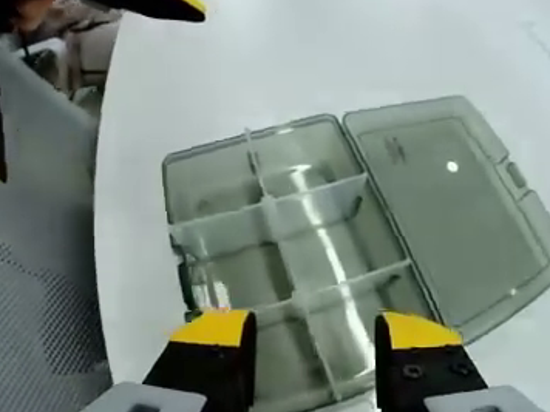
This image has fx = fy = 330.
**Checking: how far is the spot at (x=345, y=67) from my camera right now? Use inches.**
11.3 in

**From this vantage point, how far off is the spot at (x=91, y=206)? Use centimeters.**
26.1 cm

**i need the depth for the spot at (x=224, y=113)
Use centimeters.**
26.9 cm

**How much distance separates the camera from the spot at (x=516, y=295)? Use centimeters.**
14.6 cm

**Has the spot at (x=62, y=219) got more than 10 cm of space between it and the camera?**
Yes

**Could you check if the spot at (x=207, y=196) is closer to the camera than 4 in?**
No

